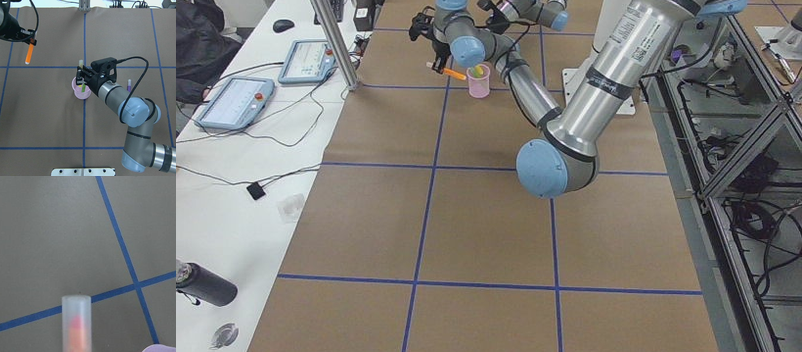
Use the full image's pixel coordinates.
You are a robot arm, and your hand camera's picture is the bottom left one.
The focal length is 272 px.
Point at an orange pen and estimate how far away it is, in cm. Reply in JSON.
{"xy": [75, 337], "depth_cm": 17.1}
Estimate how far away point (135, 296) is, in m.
0.437
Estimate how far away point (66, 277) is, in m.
0.421
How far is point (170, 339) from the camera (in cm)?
43.1
